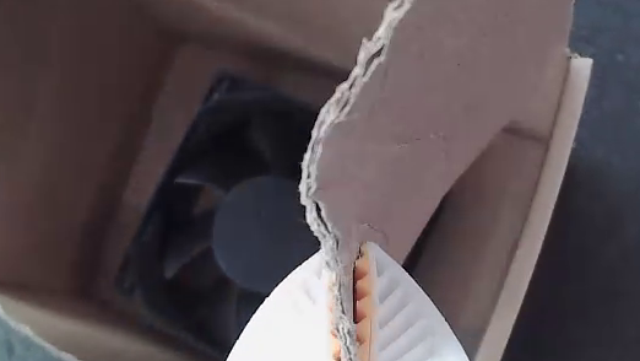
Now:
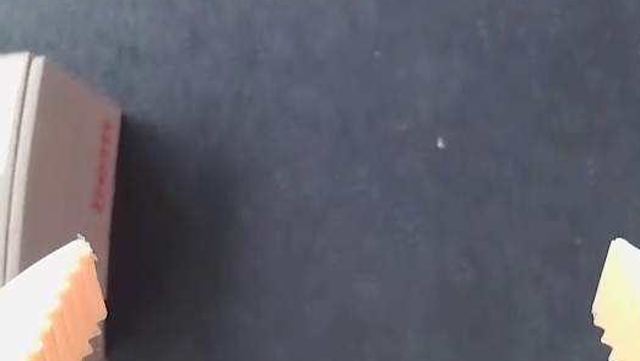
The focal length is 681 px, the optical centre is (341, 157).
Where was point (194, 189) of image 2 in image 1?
[635, 259]
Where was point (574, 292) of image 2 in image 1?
out of view
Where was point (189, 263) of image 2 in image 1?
[610, 348]
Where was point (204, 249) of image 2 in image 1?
[631, 334]
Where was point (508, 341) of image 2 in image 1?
out of view
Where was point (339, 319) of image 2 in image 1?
out of view
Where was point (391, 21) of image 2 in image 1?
out of view
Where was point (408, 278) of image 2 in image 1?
out of view
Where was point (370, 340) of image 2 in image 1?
out of view
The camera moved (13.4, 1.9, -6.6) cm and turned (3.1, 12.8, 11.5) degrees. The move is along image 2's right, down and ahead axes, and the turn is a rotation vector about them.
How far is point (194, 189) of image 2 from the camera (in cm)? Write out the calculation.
Same point in image 1: (635, 259)
Lens distortion: too large to triangulate
Depth: about 31.4 cm
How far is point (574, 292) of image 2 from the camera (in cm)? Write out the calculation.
Same point in image 1: out of view, so can't triangulate
Depth: about 29.1 cm
